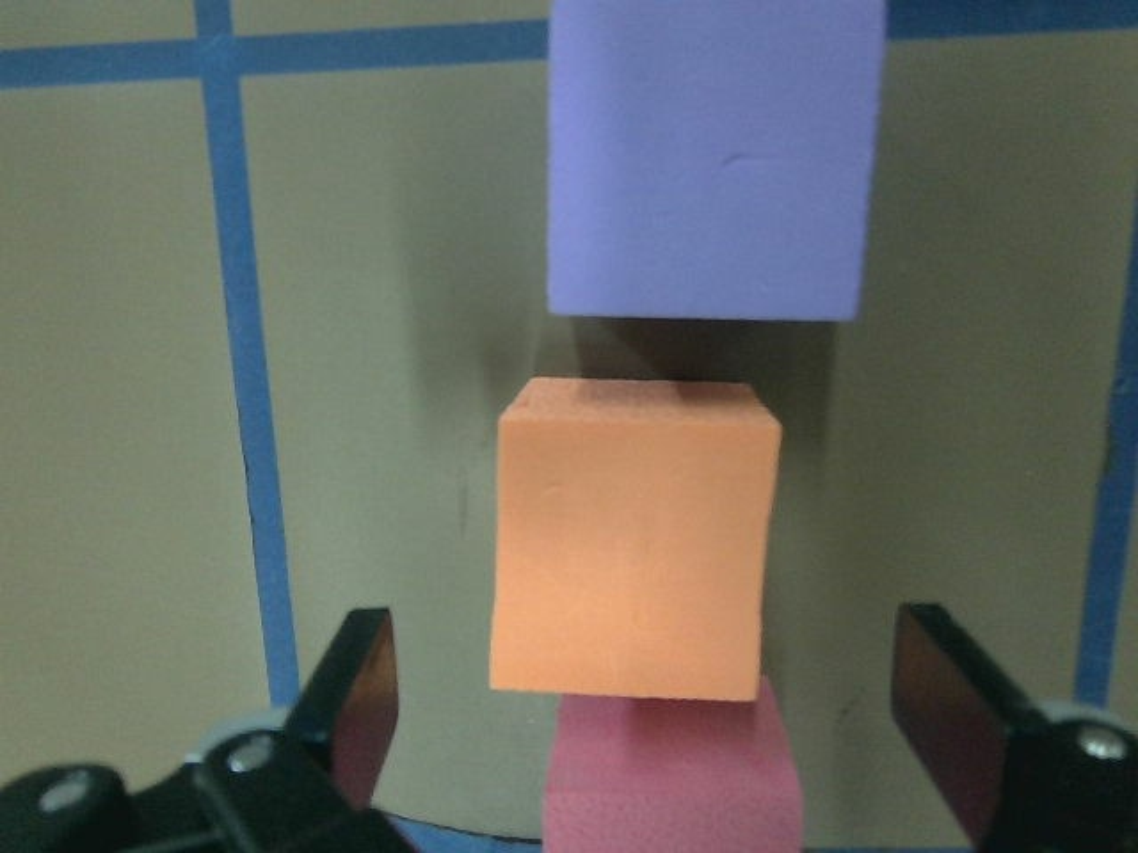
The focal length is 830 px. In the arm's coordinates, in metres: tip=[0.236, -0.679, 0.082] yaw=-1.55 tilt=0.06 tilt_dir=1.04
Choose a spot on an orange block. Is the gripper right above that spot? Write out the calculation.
Orange block: pixel (637, 484)
Where the gripper would land: (643, 589)
Offset right in the picture ≈ -0.002 m
Offset up in the picture ≈ 0.023 m
Picture right, in the arm's axes = (cos(yaw), sin(yaw)) = (cos(-1.55), sin(-1.55)) = (0.021, -1.000)
Picture up, in the arm's axes = (-sin(yaw), cos(yaw)) = (1.000, 0.021)
Move = offset right × picture right + offset up × picture up = -0.002 × (0.021, -1.000) + 0.023 × (1.000, 0.021) = (0.023, 0.002) m
Goal = tip + move = (0.236, -0.679) + (0.023, 0.002) = (0.259, -0.677) m
Distance to move = √(0.023² + 0.002²) = 0.023 m
Lined up (within 0.02 m)? 0.023 ≥ 0.02, so no
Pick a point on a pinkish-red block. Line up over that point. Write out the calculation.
Pinkish-red block: pixel (649, 773)
Where the gripper would land: (643, 589)
Offset right in the picture ≈ 0.002 m
Offset up in the picture ≈ -0.051 m
Picture right, in the arm's axes = (cos(yaw), sin(yaw)) = (cos(-1.55), sin(-1.55)) = (0.021, -1.000)
Picture up, in the arm's axes = (-sin(yaw), cos(yaw)) = (1.000, 0.021)
Move = offset right × picture right + offset up × picture up = 0.002 × (0.021, -1.000) + (-0.051) × (1.000, 0.021) = (-0.051, -0.003) m
Goal = tip + move = (0.236, -0.679) + (-0.051, -0.003) = (0.185, -0.682) m
Distance to move = √((-0.051)² + (-0.003)²) = 0.051 m
Lined up already (within 0.02 m)? 0.051 ≥ 0.02, so no
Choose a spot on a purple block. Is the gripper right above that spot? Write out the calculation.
Purple block: pixel (713, 125)
Where the gripper would land: (643, 589)
Offset right in the picture ≈ 0.013 m
Offset up in the picture ≈ 0.093 m
Picture right, in the arm's axes = (cos(yaw), sin(yaw)) = (cos(-1.55), sin(-1.55)) = (0.021, -1.000)
Picture up, in the arm's axes = (-sin(yaw), cos(yaw)) = (1.000, 0.021)
Move = offset right × picture right + offset up × picture up = 0.013 × (0.021, -1.000) + 0.093 × (1.000, 0.021) = (0.093, -0.011) m
Goal = tip + move = (0.236, -0.679) + (0.093, -0.011) = (0.329, -0.690) m
Distance to move = √(0.093² + (-0.011)²) = 0.094 m
Lined up (within 0.02 m)? 0.094 ≥ 0.02, so no
